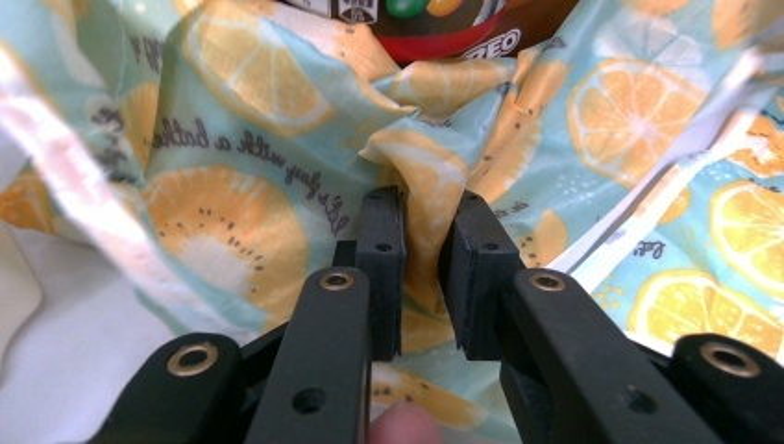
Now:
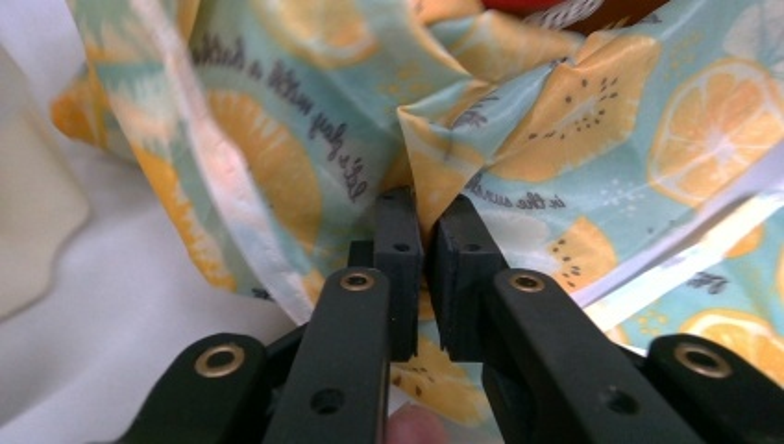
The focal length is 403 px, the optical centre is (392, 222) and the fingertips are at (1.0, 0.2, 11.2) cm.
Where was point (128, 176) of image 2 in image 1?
[84, 257]
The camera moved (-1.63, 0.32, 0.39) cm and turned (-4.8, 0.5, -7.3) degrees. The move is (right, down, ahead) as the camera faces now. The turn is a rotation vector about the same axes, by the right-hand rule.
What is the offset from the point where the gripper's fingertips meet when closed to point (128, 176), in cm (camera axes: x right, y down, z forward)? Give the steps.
In image 1: (84, 257)
Lens distortion: small
With the camera's turn undone = (84, 257) rotated by (4.8, -0.5, 7.3) degrees = (78, 183)
Disparity in x = 78 - 128 = -50 px
Pixels from centre = 78 - 392 = -314 px
Depth = (focal length * move right - pixels from centre * move ahead) / disparity = (403 * (-1.63) - (-314) * 0.39) / (-50) = (-656.89 - (-122.46)) / (-50) = -534.43 / (-50) = 10.7 cm
Right of the camera = (x - centre x) * depth / focal length = (128 - 392) * 10.7 / 403 = -7.0 cm
Down from the camera = (y - centre y) * depth / focal length = (176 - 222) * 10.7 / 403 = -1.2 cm
From the fingertips = (right, down, depth) - fingertips = (-7.0, -1.2, 10.7) - (1.0, 0.2, 11.2) = (-8.0, -1.4, -0.5) cm
Between the fingers? no
